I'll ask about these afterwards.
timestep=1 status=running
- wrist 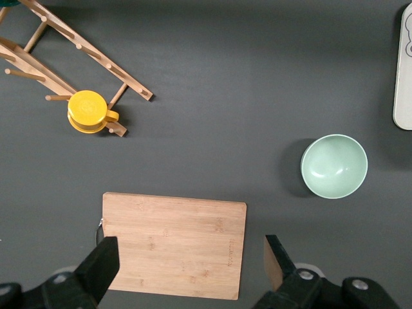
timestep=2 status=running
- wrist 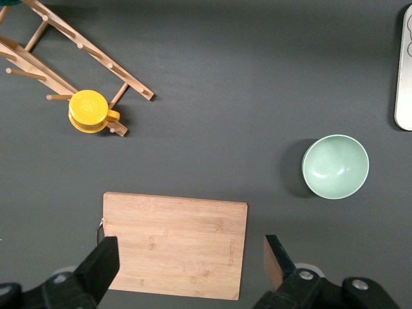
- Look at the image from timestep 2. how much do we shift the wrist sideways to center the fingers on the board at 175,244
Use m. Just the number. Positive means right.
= -0.067
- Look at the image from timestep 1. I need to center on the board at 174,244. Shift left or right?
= left
